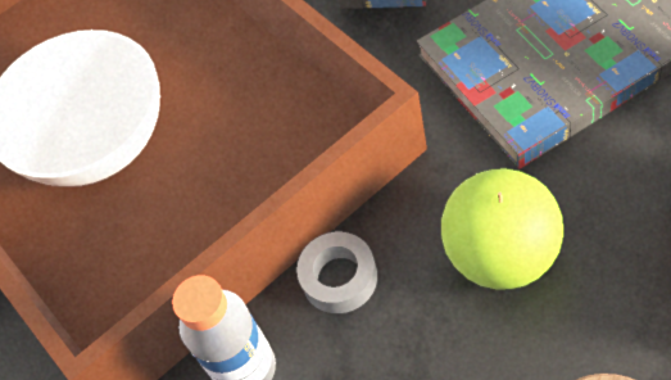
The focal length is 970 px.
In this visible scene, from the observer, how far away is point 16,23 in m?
0.883

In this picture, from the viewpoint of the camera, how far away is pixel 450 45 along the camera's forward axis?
0.770 metres

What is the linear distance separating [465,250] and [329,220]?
0.119 m

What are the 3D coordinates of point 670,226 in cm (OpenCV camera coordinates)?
(23.6, 2.6, 68.3)

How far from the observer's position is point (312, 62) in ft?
2.596

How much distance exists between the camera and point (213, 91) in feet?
2.646

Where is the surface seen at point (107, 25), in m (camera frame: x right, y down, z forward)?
(-0.202, -0.146, 0.864)

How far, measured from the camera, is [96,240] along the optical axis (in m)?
0.752

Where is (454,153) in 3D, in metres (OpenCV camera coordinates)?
(0.091, -0.028, 0.742)

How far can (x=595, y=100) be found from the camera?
72.2 cm

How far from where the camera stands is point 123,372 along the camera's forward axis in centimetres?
65.3

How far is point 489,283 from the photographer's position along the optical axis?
645 millimetres

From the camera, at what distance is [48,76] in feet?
2.633
